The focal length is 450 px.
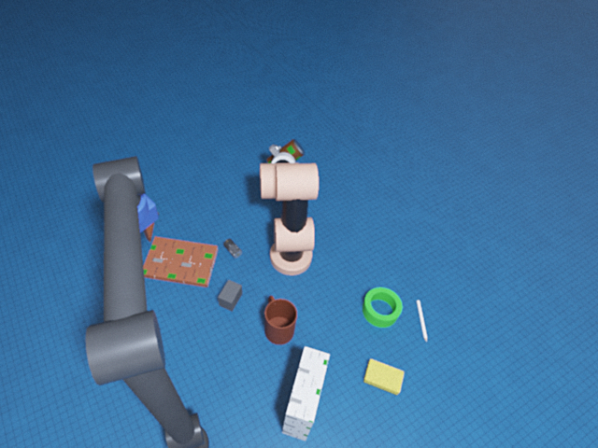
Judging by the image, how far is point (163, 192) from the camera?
159.0cm

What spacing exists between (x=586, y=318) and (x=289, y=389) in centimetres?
92.6

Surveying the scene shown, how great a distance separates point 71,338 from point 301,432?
69.8 centimetres

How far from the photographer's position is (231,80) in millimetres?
2019

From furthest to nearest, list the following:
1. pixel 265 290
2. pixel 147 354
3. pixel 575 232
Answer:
pixel 575 232 → pixel 265 290 → pixel 147 354

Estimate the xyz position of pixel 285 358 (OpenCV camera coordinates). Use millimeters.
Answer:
(-39, 380, 1261)

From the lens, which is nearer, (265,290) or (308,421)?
(308,421)

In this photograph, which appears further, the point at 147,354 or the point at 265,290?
the point at 265,290

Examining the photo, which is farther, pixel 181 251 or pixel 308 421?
pixel 181 251

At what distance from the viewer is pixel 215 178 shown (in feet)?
5.416

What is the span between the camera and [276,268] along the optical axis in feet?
4.676

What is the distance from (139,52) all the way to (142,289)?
1.879 meters

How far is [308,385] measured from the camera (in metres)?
1.035

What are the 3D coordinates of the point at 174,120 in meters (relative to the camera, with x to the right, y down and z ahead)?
(-0.521, -0.430, 1.829)

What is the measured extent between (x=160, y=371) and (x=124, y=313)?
113mm

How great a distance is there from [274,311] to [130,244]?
0.733m

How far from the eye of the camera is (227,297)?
51.12 inches

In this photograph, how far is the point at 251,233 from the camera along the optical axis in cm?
151.2

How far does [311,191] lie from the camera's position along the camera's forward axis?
48.40 inches

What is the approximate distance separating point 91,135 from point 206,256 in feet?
2.549

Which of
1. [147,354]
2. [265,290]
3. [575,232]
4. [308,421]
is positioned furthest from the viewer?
[575,232]

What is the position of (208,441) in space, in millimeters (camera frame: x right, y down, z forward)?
(-224, 541, 1094)

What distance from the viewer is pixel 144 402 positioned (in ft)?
2.103
